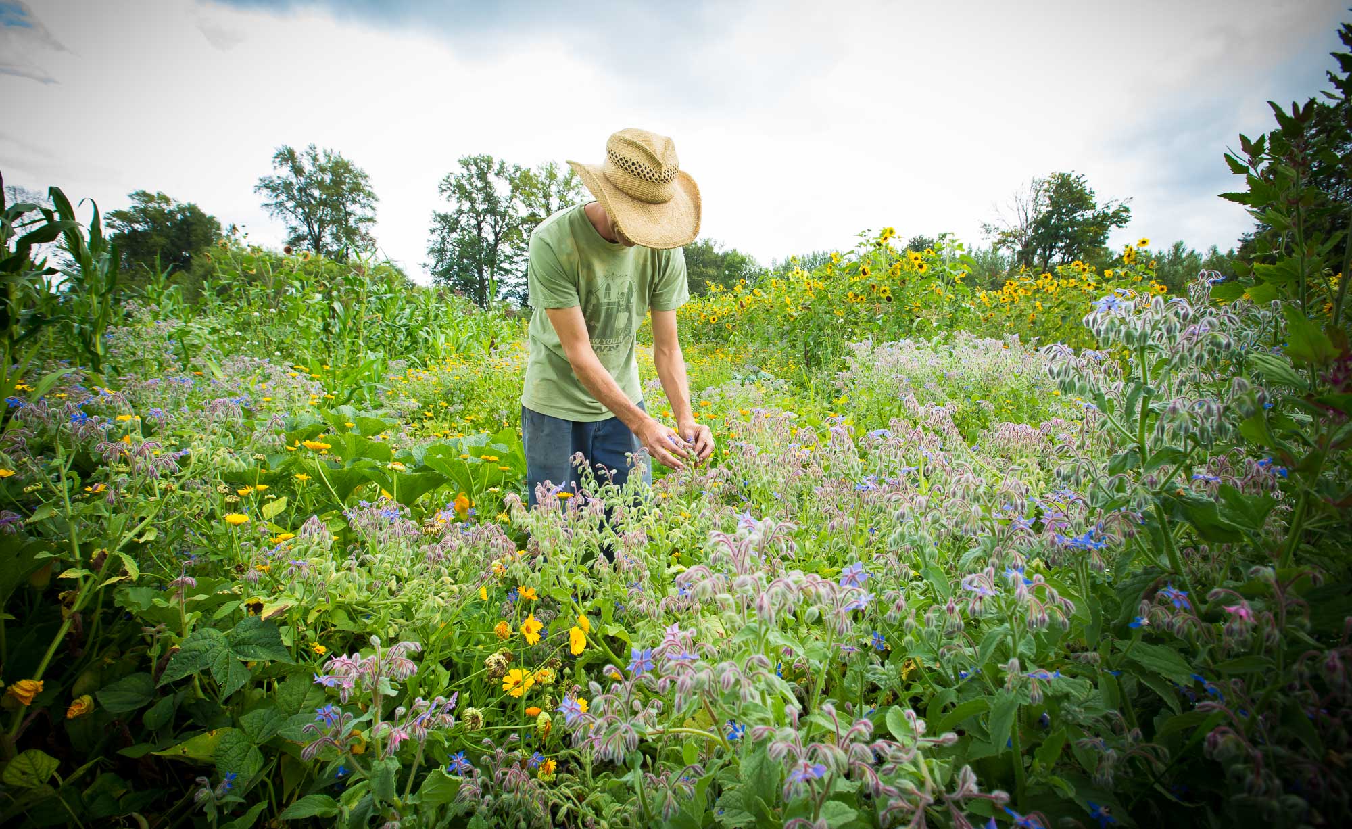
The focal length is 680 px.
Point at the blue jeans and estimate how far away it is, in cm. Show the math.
Position in the image: (570, 439)
Opposite edges: (524, 446), (649, 462)
Size in the image = sqrt((649 - 524)^2 + (462 - 446)^2) = 126 px
Actual size ≈ 34.9 cm
Depth = focal length * actual size / size in the image = 680 * 34.9 / 126 = 188.3 cm
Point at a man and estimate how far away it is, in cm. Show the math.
Position in the image: (607, 316)
Opposite edges: (574, 489), (637, 130)
Size in the image = sqrt((637 - 574)^2 + (489 - 130)^2) = 364 px
Actual size ≈ 95.6 cm
Depth = focal length * actual size / size in the image = 680 * 95.6 / 364 = 178.6 cm
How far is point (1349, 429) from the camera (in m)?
0.776
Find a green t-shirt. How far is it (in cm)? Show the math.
Position in the image: (601, 304)
Opposite edges: (561, 415), (610, 242)
Size in the image = sqrt((610 - 561)^2 + (415 - 242)^2) = 180 px
Actual size ≈ 49.2 cm
Depth = focal length * actual size / size in the image = 680 * 49.2 / 180 = 185.9 cm
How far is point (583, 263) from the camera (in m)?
1.772
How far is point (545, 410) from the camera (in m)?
1.876
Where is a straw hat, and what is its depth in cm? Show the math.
Position in the image: (643, 189)
Opposite edges: (606, 140), (689, 242)
Size in the image = sqrt((689 - 606)^2 + (242 - 140)^2) = 132 px
Actual size ≈ 31.4 cm
Depth = focal length * actual size / size in the image = 680 * 31.4 / 132 = 161.8 cm
